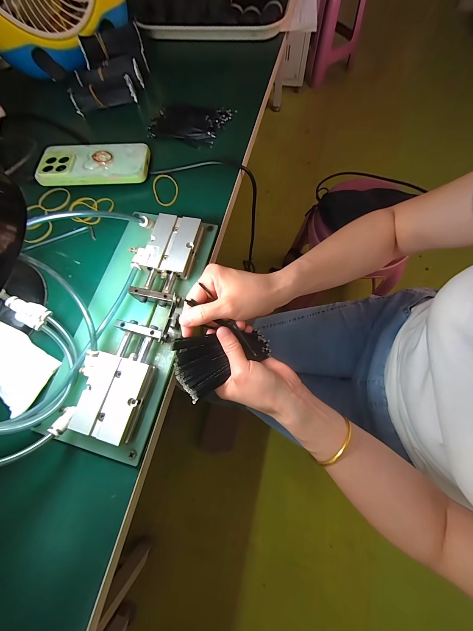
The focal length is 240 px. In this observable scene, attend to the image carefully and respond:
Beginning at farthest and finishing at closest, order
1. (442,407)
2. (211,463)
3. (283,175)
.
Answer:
(283,175) > (211,463) > (442,407)

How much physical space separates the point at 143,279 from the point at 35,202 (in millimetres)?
234

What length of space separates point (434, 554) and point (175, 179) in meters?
0.513

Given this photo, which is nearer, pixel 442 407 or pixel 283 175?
pixel 442 407

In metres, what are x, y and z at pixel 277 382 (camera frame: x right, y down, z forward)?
(0.041, 0.066, 0.235)

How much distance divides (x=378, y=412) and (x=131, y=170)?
1.681ft

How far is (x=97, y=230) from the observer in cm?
32.7

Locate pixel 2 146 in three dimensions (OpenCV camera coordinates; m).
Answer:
(-0.392, -0.283, 0.395)

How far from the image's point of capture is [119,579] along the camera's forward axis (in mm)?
662

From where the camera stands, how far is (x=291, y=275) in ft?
0.828

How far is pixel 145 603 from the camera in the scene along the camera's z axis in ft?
2.683

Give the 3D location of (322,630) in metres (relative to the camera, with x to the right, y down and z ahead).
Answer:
(0.315, 1.155, 0.868)

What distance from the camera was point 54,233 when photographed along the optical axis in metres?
0.332

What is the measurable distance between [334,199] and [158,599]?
1442 millimetres

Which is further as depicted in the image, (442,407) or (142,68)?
(142,68)

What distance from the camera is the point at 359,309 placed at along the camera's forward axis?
1.521 ft

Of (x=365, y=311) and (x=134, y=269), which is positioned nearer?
(x=134, y=269)

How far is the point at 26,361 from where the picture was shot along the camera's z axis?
258 millimetres

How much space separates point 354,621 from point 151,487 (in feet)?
2.848

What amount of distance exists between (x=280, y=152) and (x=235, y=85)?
0.820 m

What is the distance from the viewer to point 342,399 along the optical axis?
0.438 meters

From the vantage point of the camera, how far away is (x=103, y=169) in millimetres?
340

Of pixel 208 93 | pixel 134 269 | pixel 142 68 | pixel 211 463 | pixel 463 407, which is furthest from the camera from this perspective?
pixel 211 463
